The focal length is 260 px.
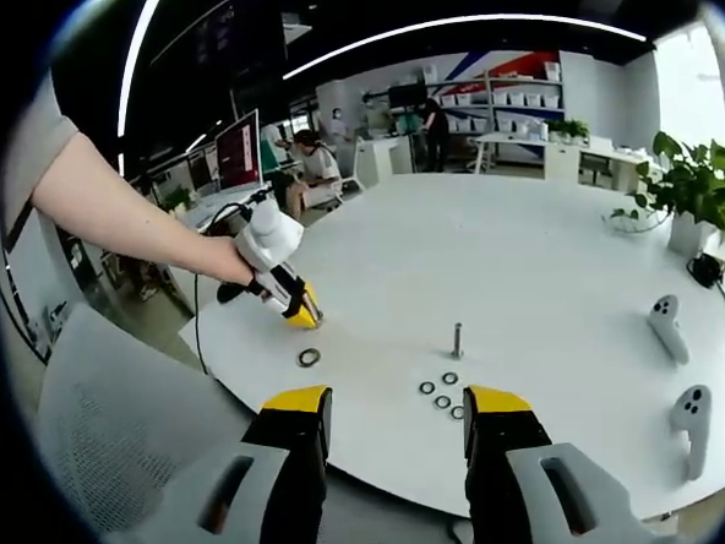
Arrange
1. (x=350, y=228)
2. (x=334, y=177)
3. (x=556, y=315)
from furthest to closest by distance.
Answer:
(x=334, y=177) → (x=350, y=228) → (x=556, y=315)

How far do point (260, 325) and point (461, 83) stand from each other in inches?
244.06

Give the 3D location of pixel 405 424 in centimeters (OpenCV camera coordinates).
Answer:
(4.4, 16.7, 24.6)

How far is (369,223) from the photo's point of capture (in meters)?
0.754

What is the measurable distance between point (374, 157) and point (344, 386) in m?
3.847

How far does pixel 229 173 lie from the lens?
0.806m

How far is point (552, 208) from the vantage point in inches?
24.19

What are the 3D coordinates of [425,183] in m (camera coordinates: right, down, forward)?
(0.266, -0.385, 1.048)

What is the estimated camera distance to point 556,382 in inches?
8.85

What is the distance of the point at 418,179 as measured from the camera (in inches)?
43.91

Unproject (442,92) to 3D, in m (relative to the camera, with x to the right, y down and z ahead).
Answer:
(1.732, -4.155, 4.707)

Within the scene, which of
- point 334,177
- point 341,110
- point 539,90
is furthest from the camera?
point 341,110

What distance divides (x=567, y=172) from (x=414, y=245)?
273.8cm

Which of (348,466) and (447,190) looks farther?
(447,190)

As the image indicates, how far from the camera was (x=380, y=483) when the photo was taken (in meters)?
0.193

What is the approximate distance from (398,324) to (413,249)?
231mm

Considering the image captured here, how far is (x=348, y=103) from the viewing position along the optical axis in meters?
5.619

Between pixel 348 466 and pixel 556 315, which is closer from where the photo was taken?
pixel 348 466

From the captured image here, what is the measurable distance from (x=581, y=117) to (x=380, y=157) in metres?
4.149

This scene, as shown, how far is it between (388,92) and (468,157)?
204.8 centimetres

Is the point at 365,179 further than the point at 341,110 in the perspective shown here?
No

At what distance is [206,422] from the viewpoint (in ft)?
0.921

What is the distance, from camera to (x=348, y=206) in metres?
0.950
